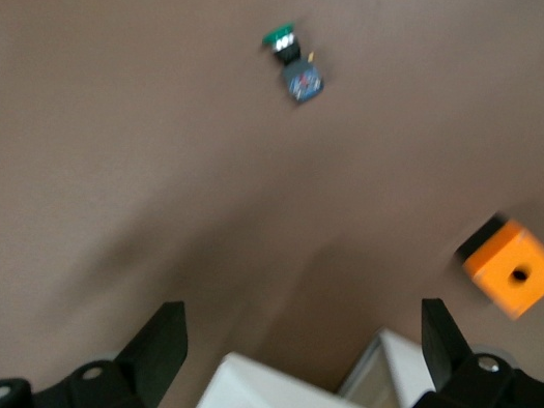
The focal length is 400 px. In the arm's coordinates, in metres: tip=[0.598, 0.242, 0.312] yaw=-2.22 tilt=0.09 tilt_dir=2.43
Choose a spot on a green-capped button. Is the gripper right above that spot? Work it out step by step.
Green-capped button: pixel (292, 61)
Spot straight below the gripper: (320, 158)
Gap right in the picture ≈ -0.026 m
Gap up in the picture ≈ 0.111 m
Picture right, in the arm's axes = (cos(yaw), sin(yaw)) = (cos(-2.22), sin(-2.22)) = (-0.605, -0.797)
Picture up, in the arm's axes = (-sin(yaw), cos(yaw)) = (0.797, -0.605)
Move = gap right × picture right + gap up × picture up = -0.026 × (-0.605, -0.797) + 0.111 × (0.797, -0.605) = (0.104, -0.046) m
Target = tip + move = (0.598, 0.242) + (0.104, -0.046) = (0.702, 0.196) m
Distance to move = √(0.104² + (-0.046)²) = 0.114 m
Lined up (within 0.02 m)? 0.114 ≥ 0.02, so no
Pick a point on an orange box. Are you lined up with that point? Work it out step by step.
Orange box: pixel (514, 268)
Spot straight below the gripper: (320, 158)
Gap right in the picture ≈ 0.218 m
Gap up in the picture ≈ -0.120 m
Picture right, in the arm's axes = (cos(yaw), sin(yaw)) = (cos(-2.22), sin(-2.22)) = (-0.605, -0.797)
Picture up, in the arm's axes = (-sin(yaw), cos(yaw)) = (0.797, -0.605)
Move = gap right × picture right + gap up × picture up = 0.218 × (-0.605, -0.797) + (-0.120) × (0.797, -0.605) = (-0.228, -0.101) m
Target = tip + move = (0.598, 0.242) + (-0.228, -0.101) = (0.370, 0.141) m
Distance to move = √((-0.228)² + (-0.101)²) = 0.249 m
Lined up (within 0.02 m)? 0.249 ≥ 0.02, so no
